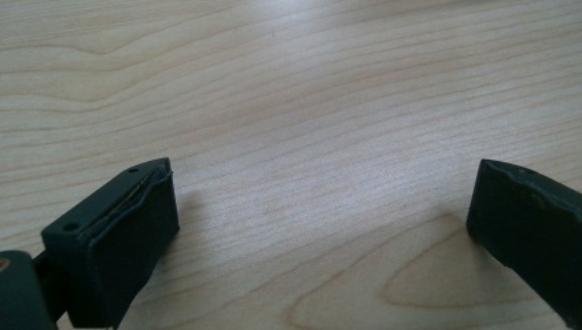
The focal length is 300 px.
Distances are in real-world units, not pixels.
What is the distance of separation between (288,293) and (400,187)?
5.0 centimetres

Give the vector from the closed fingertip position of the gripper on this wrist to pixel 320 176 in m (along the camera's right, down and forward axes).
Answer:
(0.000, 0.002, -0.008)

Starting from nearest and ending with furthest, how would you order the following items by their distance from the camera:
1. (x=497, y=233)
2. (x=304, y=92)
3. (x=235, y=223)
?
(x=497, y=233) < (x=235, y=223) < (x=304, y=92)

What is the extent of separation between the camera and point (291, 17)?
135 millimetres

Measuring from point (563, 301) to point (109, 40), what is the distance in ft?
0.572

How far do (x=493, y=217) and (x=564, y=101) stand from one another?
7.7 centimetres

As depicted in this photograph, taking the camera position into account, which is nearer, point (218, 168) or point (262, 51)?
point (218, 168)

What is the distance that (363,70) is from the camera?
122 mm

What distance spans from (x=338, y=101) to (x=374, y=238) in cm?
5.3

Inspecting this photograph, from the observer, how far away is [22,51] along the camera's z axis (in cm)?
12.9

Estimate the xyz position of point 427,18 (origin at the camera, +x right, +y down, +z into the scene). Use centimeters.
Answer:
(6.2, -6.6, 13.4)

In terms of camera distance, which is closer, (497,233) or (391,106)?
(497,233)

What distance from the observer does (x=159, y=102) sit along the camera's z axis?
0.384 feet

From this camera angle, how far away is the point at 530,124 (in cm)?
11.1

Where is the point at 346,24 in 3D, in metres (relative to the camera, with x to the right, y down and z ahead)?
(0.025, -0.063, 0.133)

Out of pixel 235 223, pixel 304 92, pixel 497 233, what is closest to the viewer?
pixel 497 233

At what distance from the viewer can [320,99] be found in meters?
0.117

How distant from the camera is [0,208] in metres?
0.100

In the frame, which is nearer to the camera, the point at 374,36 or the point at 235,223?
the point at 235,223

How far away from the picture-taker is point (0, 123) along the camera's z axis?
11.4 cm

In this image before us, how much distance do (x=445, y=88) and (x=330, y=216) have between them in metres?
0.071

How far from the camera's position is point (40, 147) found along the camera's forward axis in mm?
109

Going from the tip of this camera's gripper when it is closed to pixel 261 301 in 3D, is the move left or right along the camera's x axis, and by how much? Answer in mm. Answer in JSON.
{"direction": "left", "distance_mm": 19}

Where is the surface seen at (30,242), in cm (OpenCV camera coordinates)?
(-8.4, 2.5, 9.5)

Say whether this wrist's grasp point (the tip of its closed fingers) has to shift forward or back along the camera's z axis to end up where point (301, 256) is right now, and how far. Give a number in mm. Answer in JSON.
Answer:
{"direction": "back", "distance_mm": 19}

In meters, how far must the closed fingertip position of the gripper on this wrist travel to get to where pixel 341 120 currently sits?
0.021
